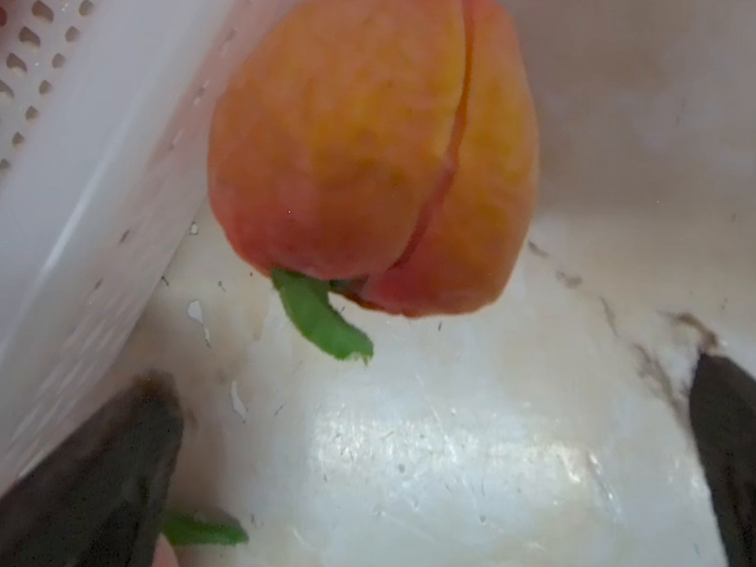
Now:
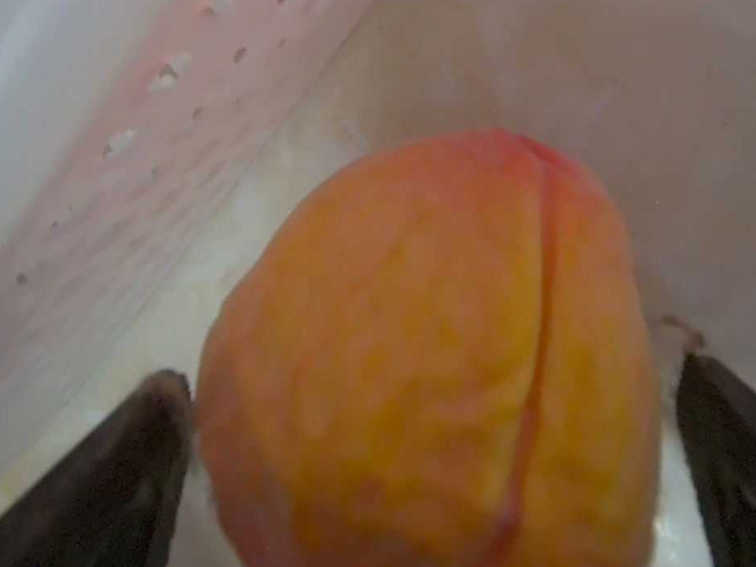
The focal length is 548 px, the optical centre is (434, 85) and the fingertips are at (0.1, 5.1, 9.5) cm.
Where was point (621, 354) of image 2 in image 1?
[514, 88]
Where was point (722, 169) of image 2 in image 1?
[583, 16]
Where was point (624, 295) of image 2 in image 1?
[516, 60]
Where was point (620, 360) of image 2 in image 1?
[514, 90]
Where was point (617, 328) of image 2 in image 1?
[512, 75]
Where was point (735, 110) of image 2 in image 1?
out of view
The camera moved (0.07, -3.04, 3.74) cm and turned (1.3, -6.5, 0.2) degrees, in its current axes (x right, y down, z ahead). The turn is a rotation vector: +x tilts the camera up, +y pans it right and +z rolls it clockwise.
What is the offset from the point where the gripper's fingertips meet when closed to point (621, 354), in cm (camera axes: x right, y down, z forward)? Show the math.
Same point in image 1: (514, 88)
Lens distortion: small
Without the rotation = (514, 88) rotated by (-1.3, 6.5, -0.2) degrees = (579, 100)
Disparity in y = 100 - 354 = -254 px
Pixels from centre = 100 - 85 = 15 px
Depth = (focal length * move down - pixels from centre * move ahead) / disparity = (548 * (-3.04) - 15 * 3.74) / (-254) = (-1665.92 - 56.1) / (-254) = -1722.02 / (-254) = 6.8 cm
Right of the camera ~ 2.3 cm
Down from the camera ~ 3.1 cm
Offset = (right, down, depth) - fingertips = (2.3, 3.1, 6.8) - (0.1, 5.1, 9.5) = (2.2, -2.0, -2.7) cm
Would the fingertips close on that exact spot? no
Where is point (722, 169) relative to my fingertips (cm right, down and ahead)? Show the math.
Same point in image 1: (583, 16)
Lens distortion: small
Without the rotation = (583, 16) rotated by (-1.3, 6.5, -0.2) degrees = (651, 26)
Disparity in y = 26 - 169 = -143 px
Pixels from centre = 26 - 85 = -59 px
Depth = (focal length * move down - pixels from centre * move ahead) / disparity = (548 * (-3.04) - (-59) * 3.74) / (-143) = (-1665.92 - (-220.66)) / (-143) = -1445.26 / (-143) = 10.1 cm
Right of the camera = (x - centre x) * depth / focal length = (722 - 434) * 10.1 / 548 = 5.3 cm
Down from the camera = (y - centre y) * depth / focal length = (169 - 85) * 10.1 / 548 = 1.5 cm
Offset = (right, down, depth) - fingertips = (5.3, 1.5, 10.1) - (0.1, 5.1, 9.5) = (5.2, -3.6, 0.6) cm
Would the fingertips close on that exact spot? no
